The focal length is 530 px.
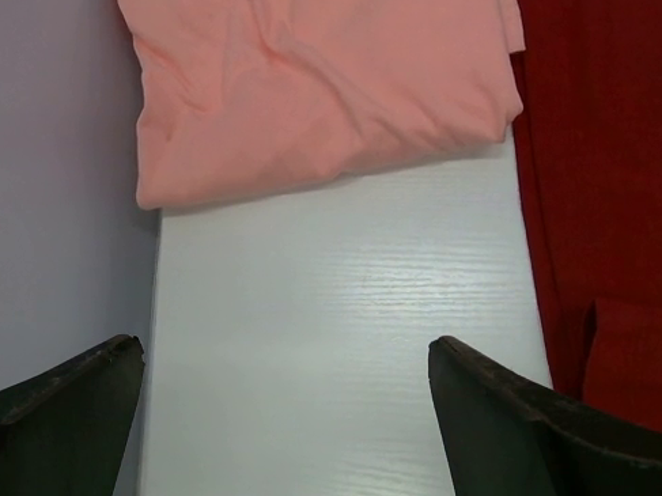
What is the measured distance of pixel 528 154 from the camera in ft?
1.04

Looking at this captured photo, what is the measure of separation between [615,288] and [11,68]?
0.34m

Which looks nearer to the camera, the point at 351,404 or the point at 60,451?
the point at 60,451

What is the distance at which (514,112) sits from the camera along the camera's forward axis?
296 millimetres

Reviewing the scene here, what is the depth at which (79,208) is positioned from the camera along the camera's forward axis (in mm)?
326

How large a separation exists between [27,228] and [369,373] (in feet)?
0.69

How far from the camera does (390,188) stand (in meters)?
0.33

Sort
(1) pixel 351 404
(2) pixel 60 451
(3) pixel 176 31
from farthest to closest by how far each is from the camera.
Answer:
(3) pixel 176 31 > (1) pixel 351 404 > (2) pixel 60 451

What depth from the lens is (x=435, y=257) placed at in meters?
0.32

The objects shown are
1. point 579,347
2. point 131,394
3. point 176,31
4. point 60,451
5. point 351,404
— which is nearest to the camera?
point 60,451

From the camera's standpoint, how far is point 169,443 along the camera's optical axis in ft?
1.10

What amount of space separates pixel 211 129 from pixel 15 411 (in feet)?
0.88

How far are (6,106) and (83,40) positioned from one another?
3.16 inches

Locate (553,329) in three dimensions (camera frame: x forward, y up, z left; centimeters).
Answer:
(29.6, -4.5, -12.2)

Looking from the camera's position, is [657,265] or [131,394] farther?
[657,265]

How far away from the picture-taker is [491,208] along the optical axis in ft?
1.04

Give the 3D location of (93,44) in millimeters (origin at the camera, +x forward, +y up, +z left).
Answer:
(339, 130, 152)

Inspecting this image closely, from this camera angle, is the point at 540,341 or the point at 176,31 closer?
the point at 540,341

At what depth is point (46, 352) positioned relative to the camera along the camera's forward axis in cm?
29.9

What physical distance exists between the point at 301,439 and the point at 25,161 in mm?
226

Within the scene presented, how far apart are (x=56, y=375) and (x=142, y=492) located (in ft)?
0.93

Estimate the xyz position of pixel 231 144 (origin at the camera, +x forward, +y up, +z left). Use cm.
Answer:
(32.4, 6.2, 6.0)

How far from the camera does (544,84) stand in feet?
1.05
